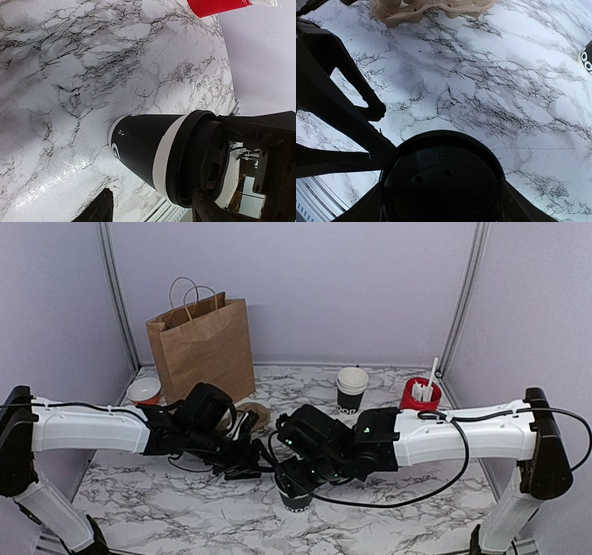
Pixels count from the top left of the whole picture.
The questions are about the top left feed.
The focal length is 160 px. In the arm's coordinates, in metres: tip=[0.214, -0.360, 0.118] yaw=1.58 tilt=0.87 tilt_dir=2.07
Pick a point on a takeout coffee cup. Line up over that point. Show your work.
Takeout coffee cup: at (139, 150)
Going straight down, the gripper lands at: (85, 156)
Gap right in the image ≈ 0.020 m
Gap up in the image ≈ 0.021 m
Image right, in the arm's axes = (cos(yaw), sin(yaw)) = (cos(1.58), sin(1.58)) = (-0.009, 1.000)
Image up, in the arm's axes = (-sin(yaw), cos(yaw)) = (-1.000, -0.009)
Move = gap right · image right + gap up · image up = 0.020 · (-0.009, 1.000) + 0.021 · (-1.000, -0.009) = (-0.021, 0.020) m
New position = tip + move = (0.214, -0.360) + (-0.021, 0.020) = (0.193, -0.340) m
Length of the move = √((-0.021)² + 0.020²) = 0.029 m
Lined up already (within 0.02 m)? 0.029 ≥ 0.02, so no
